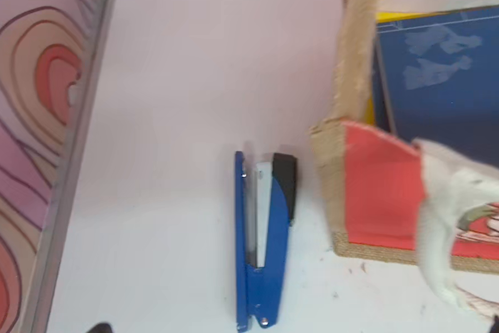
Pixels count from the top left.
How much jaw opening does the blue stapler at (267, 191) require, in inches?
It's about 1.8 inches across.
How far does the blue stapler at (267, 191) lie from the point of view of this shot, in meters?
The blue stapler at (267, 191) sits about 0.358 meters away.
